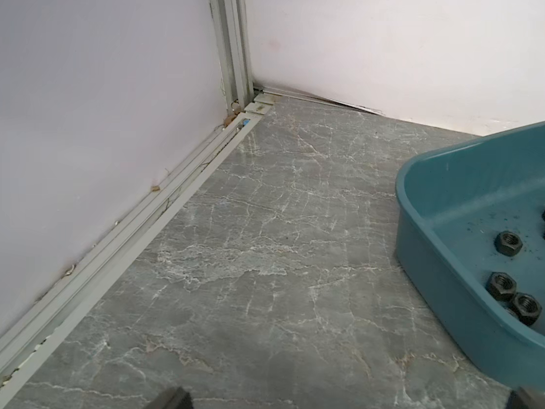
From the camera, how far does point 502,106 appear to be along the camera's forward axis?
0.36m

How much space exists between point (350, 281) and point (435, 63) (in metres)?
0.29

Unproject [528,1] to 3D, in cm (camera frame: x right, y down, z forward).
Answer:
(26.6, -20.0, 30.3)

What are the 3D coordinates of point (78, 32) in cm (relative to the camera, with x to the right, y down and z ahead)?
(-14.2, -12.2, 29.4)

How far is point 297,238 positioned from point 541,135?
0.792 ft

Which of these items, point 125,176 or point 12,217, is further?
point 125,176

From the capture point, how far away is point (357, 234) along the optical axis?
0.27m

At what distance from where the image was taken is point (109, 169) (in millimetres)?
341

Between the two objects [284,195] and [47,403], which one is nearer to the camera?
[47,403]

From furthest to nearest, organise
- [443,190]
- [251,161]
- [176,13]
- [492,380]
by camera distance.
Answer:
1. [176,13]
2. [251,161]
3. [443,190]
4. [492,380]

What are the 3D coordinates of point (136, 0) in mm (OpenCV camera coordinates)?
(-115, -170, 336)

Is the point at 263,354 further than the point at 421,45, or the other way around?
the point at 421,45

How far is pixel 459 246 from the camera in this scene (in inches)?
9.81

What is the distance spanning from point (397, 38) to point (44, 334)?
42.0 cm

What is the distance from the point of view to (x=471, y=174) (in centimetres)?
25.9

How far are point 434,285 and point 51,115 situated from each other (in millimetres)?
300

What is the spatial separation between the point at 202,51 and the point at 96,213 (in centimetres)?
20.7

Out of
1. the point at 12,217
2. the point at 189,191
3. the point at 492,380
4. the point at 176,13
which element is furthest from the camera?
the point at 176,13

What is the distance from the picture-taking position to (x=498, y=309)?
142 mm

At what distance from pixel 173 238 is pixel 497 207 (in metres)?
0.29

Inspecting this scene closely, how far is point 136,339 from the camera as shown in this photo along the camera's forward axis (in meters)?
0.22

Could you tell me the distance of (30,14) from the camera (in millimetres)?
265

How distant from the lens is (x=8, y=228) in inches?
10.91
